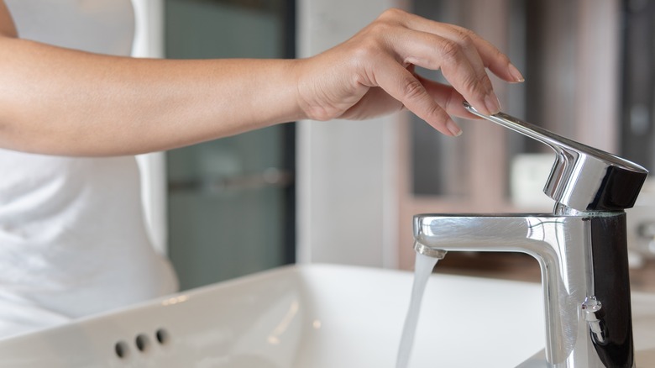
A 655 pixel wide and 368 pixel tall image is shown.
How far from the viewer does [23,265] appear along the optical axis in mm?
731

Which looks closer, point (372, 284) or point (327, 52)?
point (327, 52)

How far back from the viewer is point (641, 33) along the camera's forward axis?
2.50 m

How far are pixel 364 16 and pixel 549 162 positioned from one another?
988 mm

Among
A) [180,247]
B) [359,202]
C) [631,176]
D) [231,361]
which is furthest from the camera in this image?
[359,202]

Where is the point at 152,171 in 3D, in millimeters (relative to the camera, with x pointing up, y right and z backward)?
(37, -530, -2229)

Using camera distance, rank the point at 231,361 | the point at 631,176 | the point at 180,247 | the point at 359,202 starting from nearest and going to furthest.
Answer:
the point at 631,176, the point at 231,361, the point at 180,247, the point at 359,202

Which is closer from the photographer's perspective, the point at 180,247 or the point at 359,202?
the point at 180,247

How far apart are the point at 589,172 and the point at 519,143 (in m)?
2.45

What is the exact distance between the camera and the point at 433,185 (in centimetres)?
308

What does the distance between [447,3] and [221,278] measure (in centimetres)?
139

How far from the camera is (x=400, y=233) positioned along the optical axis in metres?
3.20

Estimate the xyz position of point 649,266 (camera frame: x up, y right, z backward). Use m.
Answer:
(-0.22, 0.87, -2.00)

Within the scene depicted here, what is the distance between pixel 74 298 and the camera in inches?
29.6

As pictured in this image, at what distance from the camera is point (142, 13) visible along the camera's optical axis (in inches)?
85.4

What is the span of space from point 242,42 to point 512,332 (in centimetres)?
217

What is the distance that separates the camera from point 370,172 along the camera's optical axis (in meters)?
3.16

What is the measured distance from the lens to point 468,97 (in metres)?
0.49

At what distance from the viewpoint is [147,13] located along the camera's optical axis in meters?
2.17

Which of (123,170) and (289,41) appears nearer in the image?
(123,170)

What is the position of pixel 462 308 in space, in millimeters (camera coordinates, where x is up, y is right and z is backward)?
(-125, 135, -736)

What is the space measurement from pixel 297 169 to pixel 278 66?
2376 millimetres

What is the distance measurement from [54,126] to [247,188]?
89.9 inches
